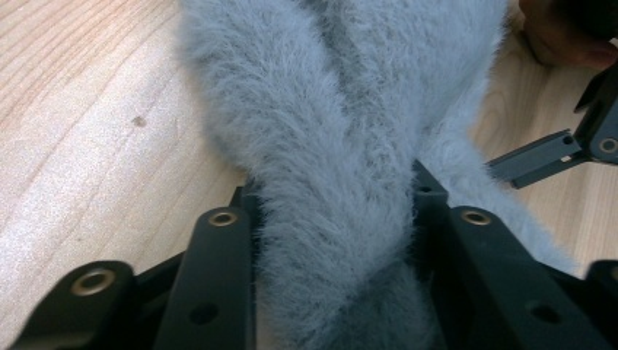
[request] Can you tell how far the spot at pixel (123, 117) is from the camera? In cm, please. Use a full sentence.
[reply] From the viewpoint of this photo, the spot at pixel (123, 117) is 10.7 centimeters away.
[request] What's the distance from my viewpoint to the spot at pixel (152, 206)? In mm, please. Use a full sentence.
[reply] The spot at pixel (152, 206) has a depth from the camera of 101 millimeters.
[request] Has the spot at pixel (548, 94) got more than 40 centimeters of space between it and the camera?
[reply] no
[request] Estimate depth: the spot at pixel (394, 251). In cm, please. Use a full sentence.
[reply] Measured from the camera, the spot at pixel (394, 251) is 7.8 centimeters away.
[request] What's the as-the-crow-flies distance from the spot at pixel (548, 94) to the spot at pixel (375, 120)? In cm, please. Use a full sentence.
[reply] Taking depth into account, the spot at pixel (548, 94) and the spot at pixel (375, 120) are 16.3 centimeters apart.
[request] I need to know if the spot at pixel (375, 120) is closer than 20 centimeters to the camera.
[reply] yes
